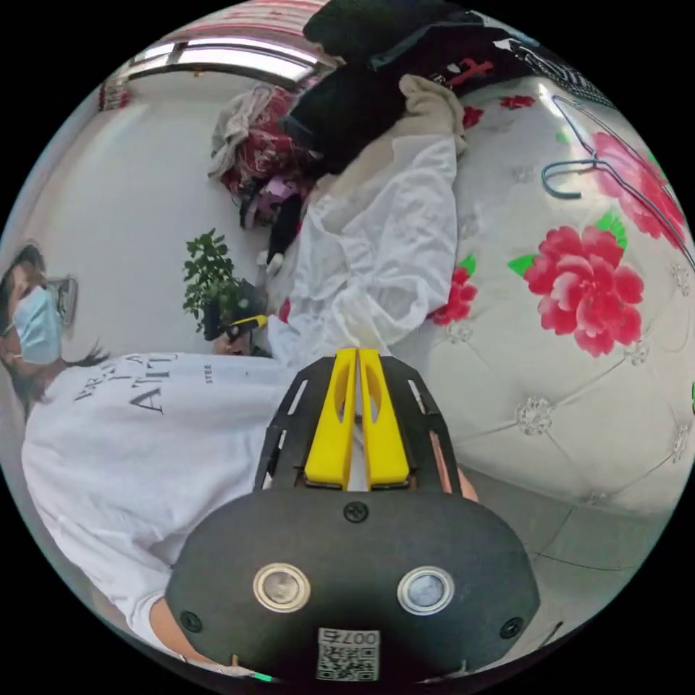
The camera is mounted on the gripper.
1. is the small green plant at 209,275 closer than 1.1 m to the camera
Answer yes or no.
Yes
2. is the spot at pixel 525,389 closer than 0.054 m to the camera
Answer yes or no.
No
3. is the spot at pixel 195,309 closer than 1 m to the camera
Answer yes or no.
Yes
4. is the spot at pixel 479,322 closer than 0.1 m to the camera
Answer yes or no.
No
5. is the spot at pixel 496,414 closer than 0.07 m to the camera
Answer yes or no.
No
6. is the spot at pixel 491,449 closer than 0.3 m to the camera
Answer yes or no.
Yes
